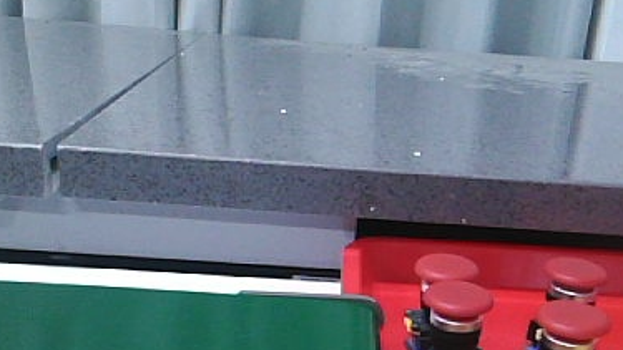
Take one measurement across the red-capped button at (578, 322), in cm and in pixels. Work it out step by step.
True span: about 3.6 cm
Endpoints: (538, 312), (609, 331)
Span in the image = sqrt((609 - 538)^2 + (331 - 312)^2) = 73 px
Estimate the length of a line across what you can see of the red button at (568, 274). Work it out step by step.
True span: about 3.4 cm
Endpoints: (547, 274), (605, 274)
Span in the image = 605 - 547 = 58 px
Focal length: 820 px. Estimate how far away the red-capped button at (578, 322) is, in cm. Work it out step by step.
Distance = focal length * true span / span in the image = 820 * 3.6 / 73 = 40.4 cm
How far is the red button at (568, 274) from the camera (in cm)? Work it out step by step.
Distance = focal length * true span / span in the image = 820 * 3.4 / 58 = 48.1 cm
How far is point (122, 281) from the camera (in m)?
0.618
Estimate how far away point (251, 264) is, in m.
0.638
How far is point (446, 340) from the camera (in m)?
0.443
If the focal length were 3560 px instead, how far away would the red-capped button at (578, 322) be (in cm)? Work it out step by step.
Distance = focal length * true span / span in the image = 3560 * 3.6 / 73 = 175.6 cm
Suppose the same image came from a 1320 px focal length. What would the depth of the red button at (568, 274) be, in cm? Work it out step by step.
Distance = focal length * true span / span in the image = 1320 * 3.4 / 58 = 77.4 cm
